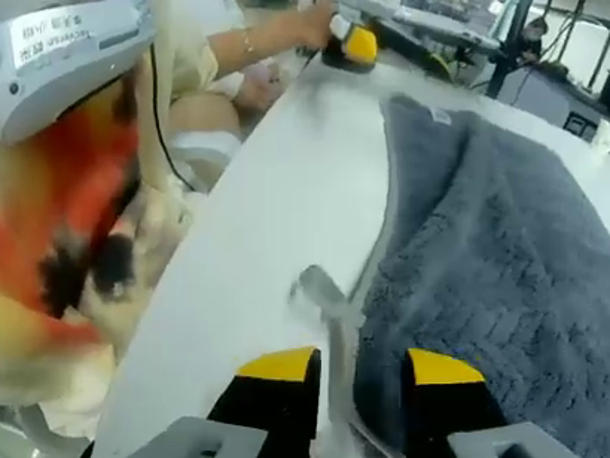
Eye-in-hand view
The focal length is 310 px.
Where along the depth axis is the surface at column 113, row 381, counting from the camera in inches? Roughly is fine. 5 inches.
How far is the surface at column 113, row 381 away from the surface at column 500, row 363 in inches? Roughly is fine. 8 inches.
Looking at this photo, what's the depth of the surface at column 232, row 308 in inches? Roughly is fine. 7 inches.
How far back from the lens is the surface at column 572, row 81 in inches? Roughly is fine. 70 inches.
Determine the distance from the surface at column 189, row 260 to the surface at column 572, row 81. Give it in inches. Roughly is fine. 124 inches.
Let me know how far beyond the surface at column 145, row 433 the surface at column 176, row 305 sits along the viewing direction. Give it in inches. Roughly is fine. 2 inches.
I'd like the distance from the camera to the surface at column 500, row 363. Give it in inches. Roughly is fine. 6 inches.
